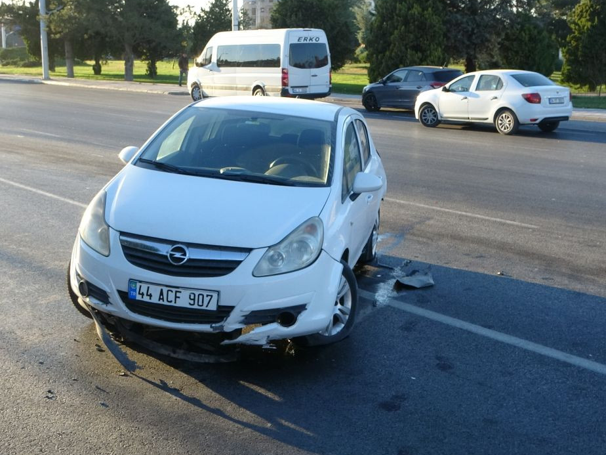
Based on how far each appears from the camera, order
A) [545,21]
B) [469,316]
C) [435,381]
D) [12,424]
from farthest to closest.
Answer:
1. [545,21]
2. [469,316]
3. [435,381]
4. [12,424]

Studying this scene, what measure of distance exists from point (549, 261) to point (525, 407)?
133 inches

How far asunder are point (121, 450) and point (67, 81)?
46.9 metres

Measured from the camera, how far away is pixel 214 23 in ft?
188

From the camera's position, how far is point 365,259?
719 centimetres

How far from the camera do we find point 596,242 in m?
8.41

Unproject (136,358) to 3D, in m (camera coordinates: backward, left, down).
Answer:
(-4.94, 1.04, 0.82)

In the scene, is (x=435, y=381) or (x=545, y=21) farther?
(x=545, y=21)

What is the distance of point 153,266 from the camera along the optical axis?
15.0 ft

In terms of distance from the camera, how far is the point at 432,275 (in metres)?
7.02

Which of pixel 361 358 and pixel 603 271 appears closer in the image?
pixel 361 358

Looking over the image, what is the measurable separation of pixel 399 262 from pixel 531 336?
198 centimetres

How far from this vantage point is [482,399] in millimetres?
4519

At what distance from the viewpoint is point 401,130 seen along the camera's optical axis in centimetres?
2049

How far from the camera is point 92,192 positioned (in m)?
10.4

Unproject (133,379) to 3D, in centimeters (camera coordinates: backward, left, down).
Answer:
(-463, 99, 89)

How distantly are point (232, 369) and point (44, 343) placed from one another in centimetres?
129

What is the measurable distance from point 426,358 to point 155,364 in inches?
67.4

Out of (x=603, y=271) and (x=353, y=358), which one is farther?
(x=603, y=271)

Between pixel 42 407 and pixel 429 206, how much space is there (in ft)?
22.3

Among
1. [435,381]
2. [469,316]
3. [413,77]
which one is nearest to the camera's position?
[435,381]

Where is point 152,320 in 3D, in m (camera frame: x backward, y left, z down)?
(-4.57, 0.87, 0.53)

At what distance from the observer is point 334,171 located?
556cm
